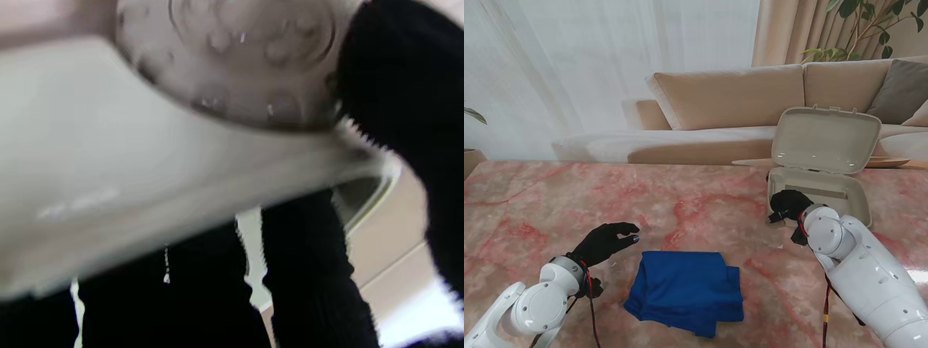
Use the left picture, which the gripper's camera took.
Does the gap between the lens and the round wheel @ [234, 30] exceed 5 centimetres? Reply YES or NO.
YES
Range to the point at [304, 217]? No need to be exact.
about 11 centimetres
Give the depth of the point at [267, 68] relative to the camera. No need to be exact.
about 10 centimetres
